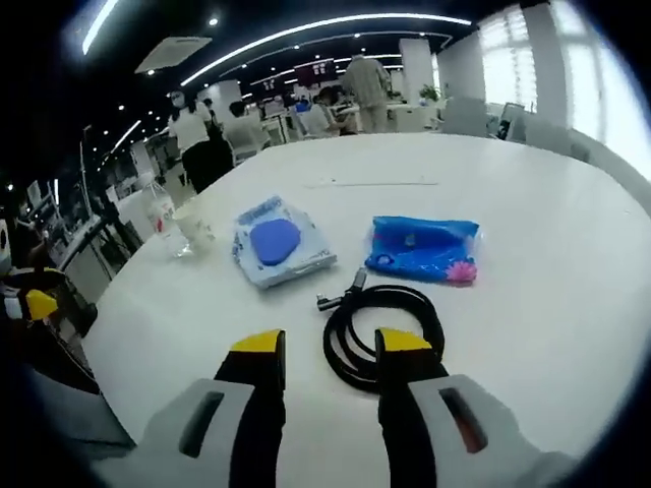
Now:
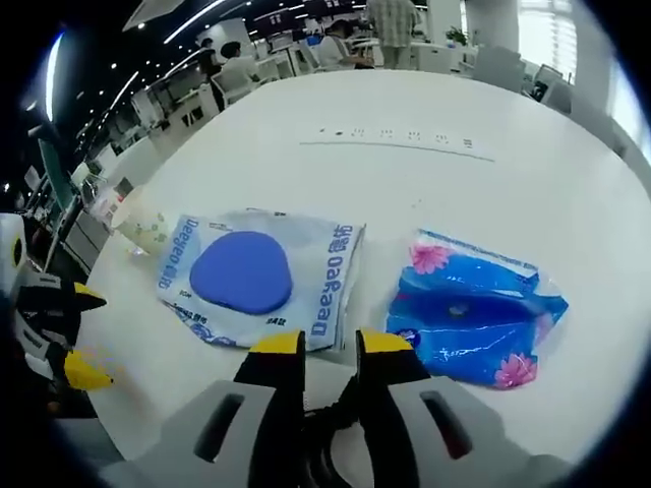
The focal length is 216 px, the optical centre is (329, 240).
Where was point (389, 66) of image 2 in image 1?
[369, 130]
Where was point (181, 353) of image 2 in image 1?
[229, 302]
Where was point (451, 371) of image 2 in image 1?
[412, 272]
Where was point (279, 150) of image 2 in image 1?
[293, 192]
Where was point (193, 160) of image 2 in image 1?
[219, 200]
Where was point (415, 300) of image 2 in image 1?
[383, 238]
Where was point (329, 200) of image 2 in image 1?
[332, 214]
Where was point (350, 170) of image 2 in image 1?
[343, 199]
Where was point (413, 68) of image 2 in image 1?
[391, 130]
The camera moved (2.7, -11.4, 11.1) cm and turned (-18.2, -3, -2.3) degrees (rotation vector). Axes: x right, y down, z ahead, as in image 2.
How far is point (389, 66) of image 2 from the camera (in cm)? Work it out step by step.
In image 1: (369, 130)
Lens distortion: too large to triangulate
Estimated depth ≈ 181.7 cm
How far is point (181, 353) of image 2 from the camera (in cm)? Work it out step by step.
In image 1: (229, 302)
Lens distortion: too large to triangulate
Estimated depth ≈ 14.6 cm
